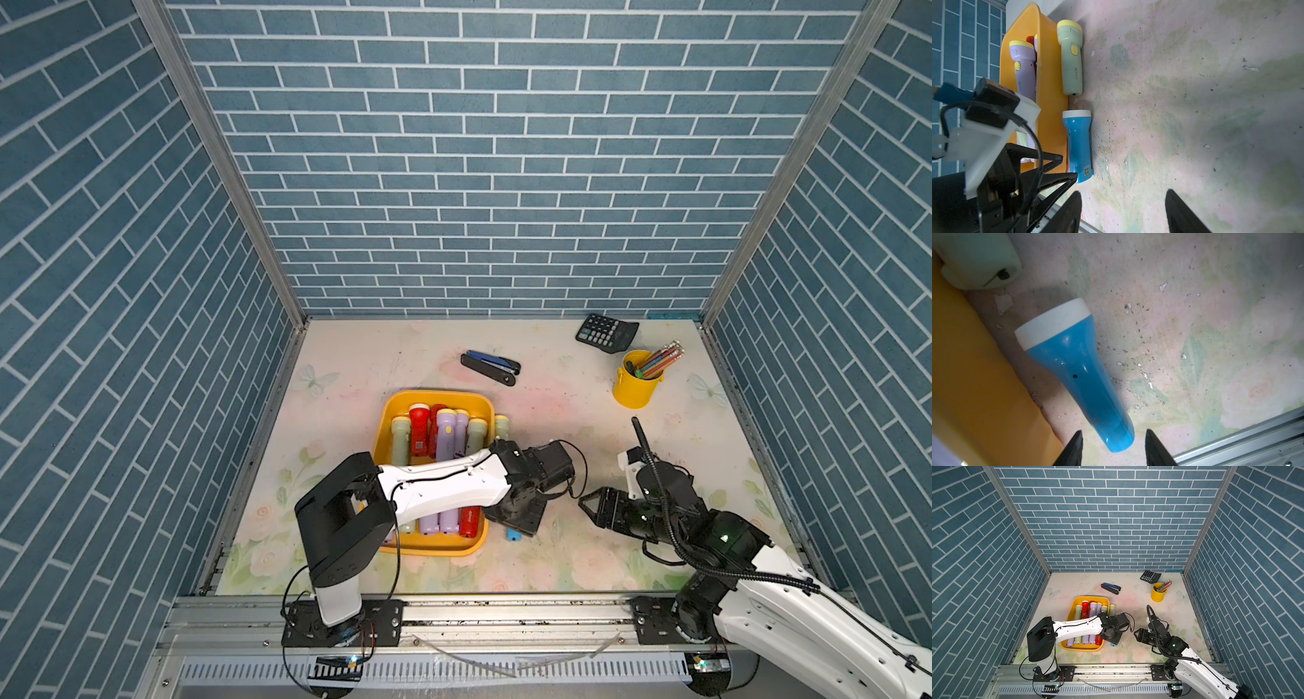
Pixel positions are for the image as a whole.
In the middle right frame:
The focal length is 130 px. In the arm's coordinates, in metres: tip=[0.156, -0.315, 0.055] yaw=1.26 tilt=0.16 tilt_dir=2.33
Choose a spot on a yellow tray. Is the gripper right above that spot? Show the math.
Yellow tray: at (972, 364)
Where the gripper would land: (1113, 426)
Gap right in the picture ≈ -0.082 m
Gap up in the picture ≈ 0.051 m
Picture right, in the arm's axes = (cos(yaw), sin(yaw)) = (cos(1.26), sin(1.26)) = (0.306, 0.952)
Picture up, in the arm's axes = (-sin(yaw), cos(yaw)) = (-0.952, 0.306)
Move = gap right × picture right + gap up × picture up = -0.082 × (0.306, 0.952) + 0.051 × (-0.952, 0.306) = (-0.074, -0.062) m
Target = tip + move = (0.156, -0.315) + (-0.074, -0.062) = (0.082, -0.377) m
Distance to move = √((-0.074)² + (-0.062)²) = 0.097 m
Lined up (within 0.02 m)? 0.097 ≥ 0.02, so no
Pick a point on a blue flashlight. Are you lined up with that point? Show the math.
Blue flashlight: at (1078, 374)
Where the gripper would land: (1113, 426)
Gap right in the picture ≈ -0.021 m
Gap up in the picture ≈ 0.044 m
Picture right, in the arm's axes = (cos(yaw), sin(yaw)) = (cos(1.26), sin(1.26)) = (0.306, 0.952)
Picture up, in the arm's axes = (-sin(yaw), cos(yaw)) = (-0.952, 0.306)
Move = gap right × picture right + gap up × picture up = -0.021 × (0.306, 0.952) + 0.044 × (-0.952, 0.306) = (-0.048, -0.007) m
Target = tip + move = (0.156, -0.315) + (-0.048, -0.007) = (0.108, -0.322) m
Distance to move = √((-0.048)² + (-0.007)²) = 0.049 m
Lined up (within 0.02 m)? 0.049 ≥ 0.02, so no
